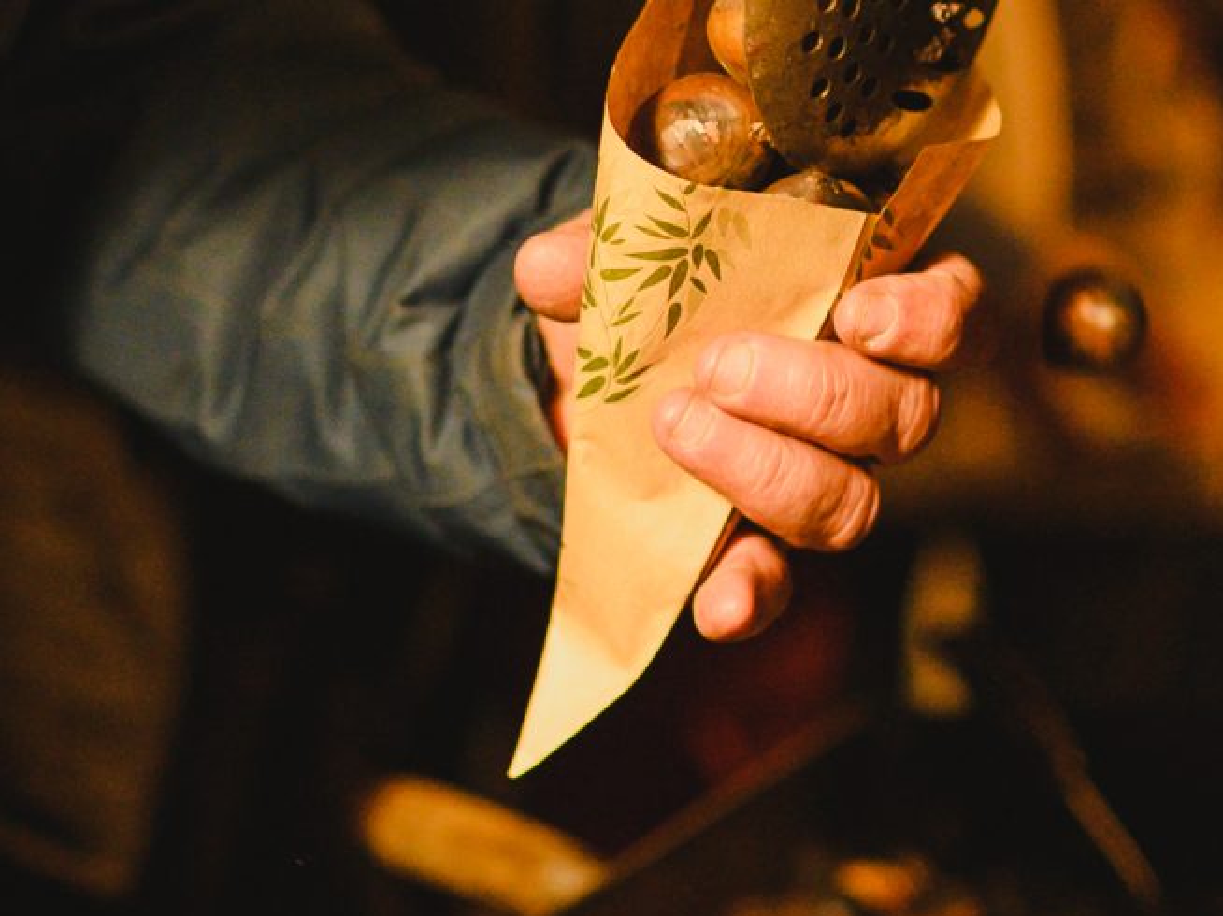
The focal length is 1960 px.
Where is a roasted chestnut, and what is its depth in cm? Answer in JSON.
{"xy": [705, 131], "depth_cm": 42.2}
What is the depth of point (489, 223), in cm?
57.8
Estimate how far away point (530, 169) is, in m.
0.57
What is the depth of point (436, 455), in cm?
58.2
